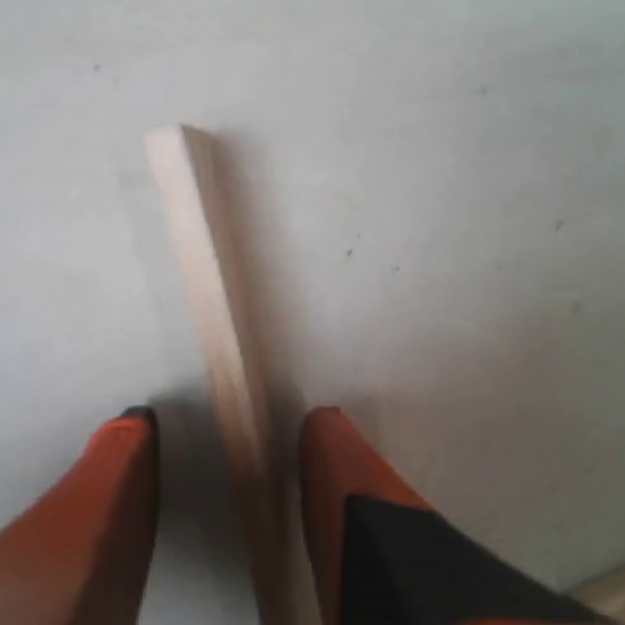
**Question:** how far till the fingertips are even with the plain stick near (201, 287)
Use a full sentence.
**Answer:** In the pointing direction, the distance still to close between the jaws and the plain stick near (201, 287) is 6 mm.

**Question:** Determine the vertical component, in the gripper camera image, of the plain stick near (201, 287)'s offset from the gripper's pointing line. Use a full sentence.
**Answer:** To line the gripper up with the plain stick near (201, 287) in its own frame, it must move 31 mm up.

